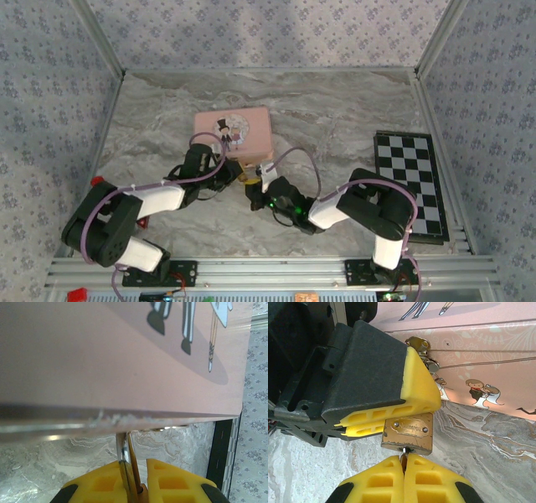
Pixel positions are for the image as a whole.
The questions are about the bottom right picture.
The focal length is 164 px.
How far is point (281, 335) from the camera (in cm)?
6.2
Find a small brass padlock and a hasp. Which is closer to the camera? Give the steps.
Small brass padlock: pixel (408, 433), depth ≈ 9.1 cm
Hasp: pixel (423, 354), depth ≈ 12.1 cm
Depths: 9.1 < 12.1
Answer: small brass padlock
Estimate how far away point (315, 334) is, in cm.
8.1
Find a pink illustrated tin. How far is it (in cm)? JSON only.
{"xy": [477, 365], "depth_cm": 10.6}
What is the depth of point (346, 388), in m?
0.073
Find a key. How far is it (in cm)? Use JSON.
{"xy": [404, 454], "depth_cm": 9.0}
